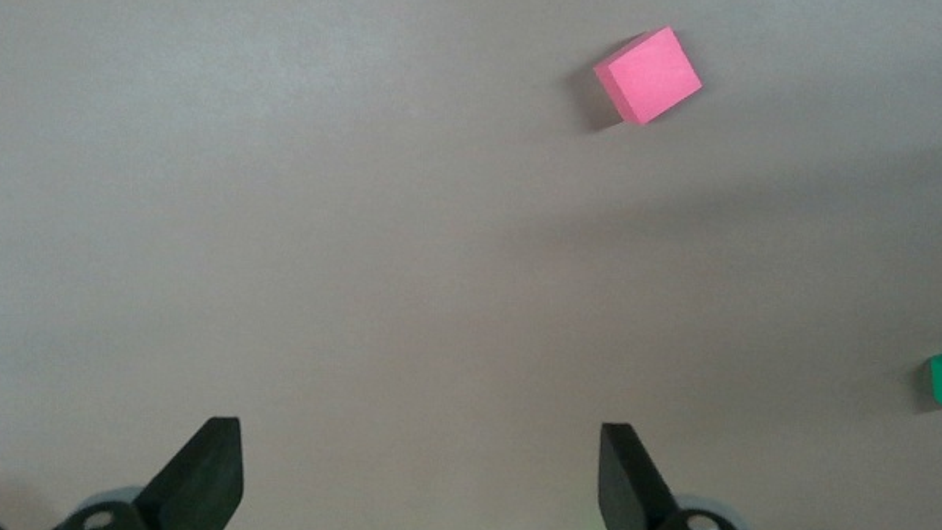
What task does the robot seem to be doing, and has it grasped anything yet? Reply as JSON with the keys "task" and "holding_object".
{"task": "probably picking up or moving blocks", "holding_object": false}

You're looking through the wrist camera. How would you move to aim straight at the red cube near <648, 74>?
right 16.7 centimeters / up 15.8 centimeters

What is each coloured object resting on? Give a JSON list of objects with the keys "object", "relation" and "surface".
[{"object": "pink cube", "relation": "on", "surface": "plain grey surface"}, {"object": "green object", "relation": "on", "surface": "plain grey surface"}]

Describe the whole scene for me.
The camera looks down at a plain grey surface with a pink cube near the top, right of centre, and a green object partly cut off at the right edge. Two dark gripper fingers reach in from the bottom, spread apart with nothing between them. Soft shadows fall across the surface.

